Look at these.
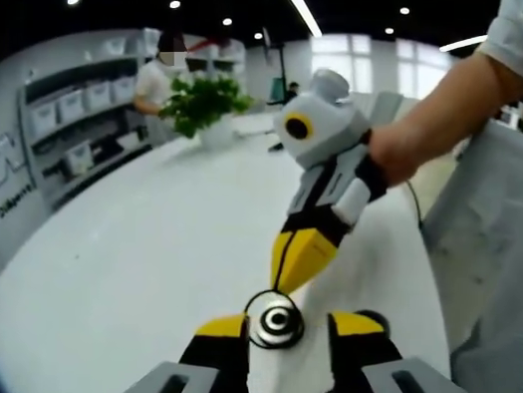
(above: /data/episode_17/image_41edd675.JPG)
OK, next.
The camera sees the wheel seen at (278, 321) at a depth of 15.0 centimeters.
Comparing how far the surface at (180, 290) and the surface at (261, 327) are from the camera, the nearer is the surface at (261, 327).
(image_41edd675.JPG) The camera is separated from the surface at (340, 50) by 373.7 centimeters.
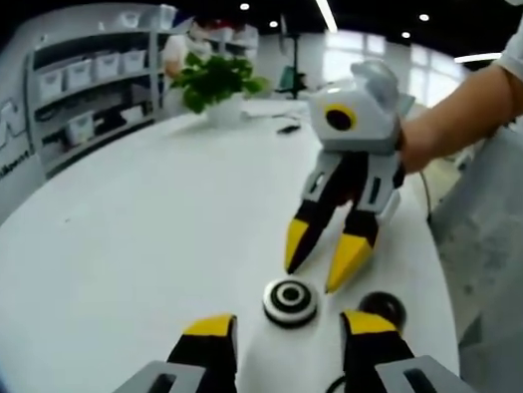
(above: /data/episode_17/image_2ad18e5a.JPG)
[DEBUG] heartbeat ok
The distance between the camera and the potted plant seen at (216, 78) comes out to 64.5 centimeters.
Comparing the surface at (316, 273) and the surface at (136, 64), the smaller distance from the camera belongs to the surface at (316, 273).
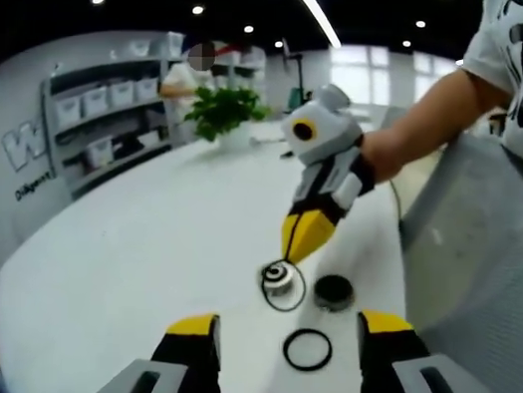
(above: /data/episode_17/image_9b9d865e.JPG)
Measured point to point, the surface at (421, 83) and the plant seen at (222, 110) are 497.5 centimeters apart.
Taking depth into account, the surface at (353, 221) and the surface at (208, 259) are 24.0 centimeters apart.
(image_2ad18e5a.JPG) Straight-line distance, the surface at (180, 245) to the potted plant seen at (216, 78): 63.1 centimeters.
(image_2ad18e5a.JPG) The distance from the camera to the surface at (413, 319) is 12.2 centimeters.
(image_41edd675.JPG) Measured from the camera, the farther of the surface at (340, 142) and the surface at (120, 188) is the surface at (120, 188).
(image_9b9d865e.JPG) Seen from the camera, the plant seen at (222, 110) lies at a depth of 78.2 centimeters.
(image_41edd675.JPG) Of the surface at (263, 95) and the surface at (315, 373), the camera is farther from the surface at (263, 95).
